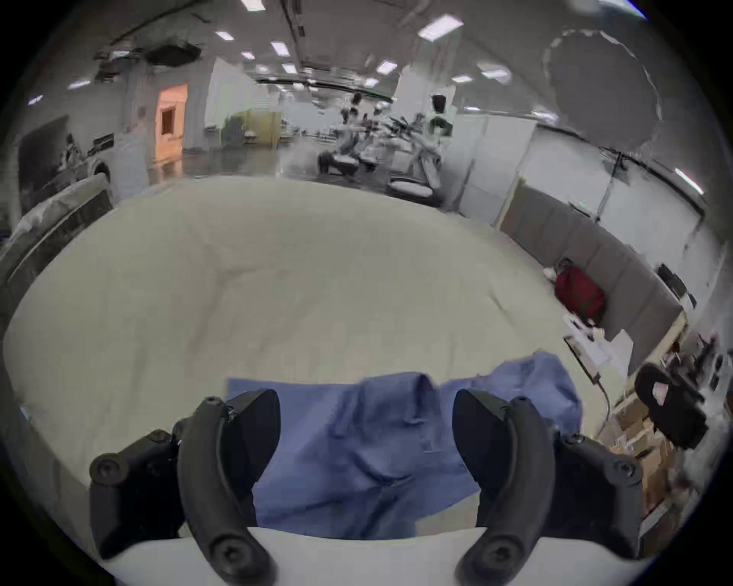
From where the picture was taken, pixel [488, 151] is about 2.39 meters away.
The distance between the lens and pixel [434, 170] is 2.31 meters.
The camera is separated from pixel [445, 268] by 0.53 meters.
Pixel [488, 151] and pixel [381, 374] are 3.52 meters apart.
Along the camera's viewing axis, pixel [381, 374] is 0.25 meters out.
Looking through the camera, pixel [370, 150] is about 4.15 meters away.
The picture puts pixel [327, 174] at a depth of 3.30 meters.
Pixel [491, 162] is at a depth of 2.38 meters.
